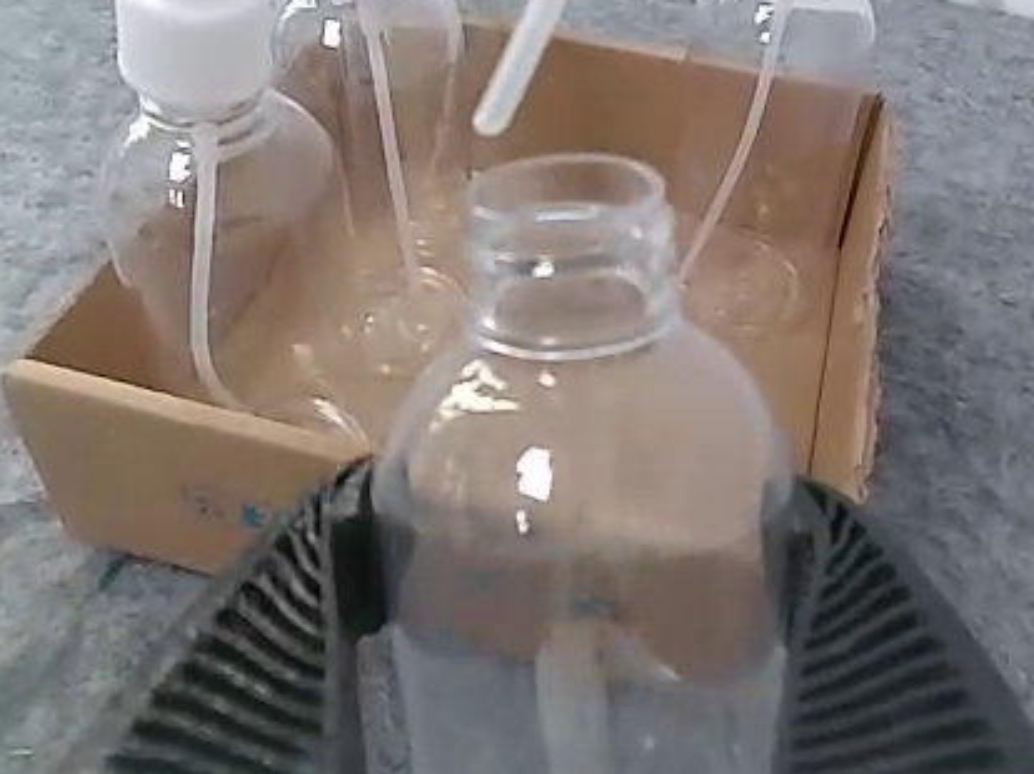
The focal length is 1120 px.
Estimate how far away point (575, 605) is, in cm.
11.5
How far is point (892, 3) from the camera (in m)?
0.498
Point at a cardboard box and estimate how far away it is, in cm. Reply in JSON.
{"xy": [156, 475], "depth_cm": 24.8}
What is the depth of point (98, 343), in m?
0.267
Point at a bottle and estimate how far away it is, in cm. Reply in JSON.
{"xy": [583, 475], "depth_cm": 11.3}
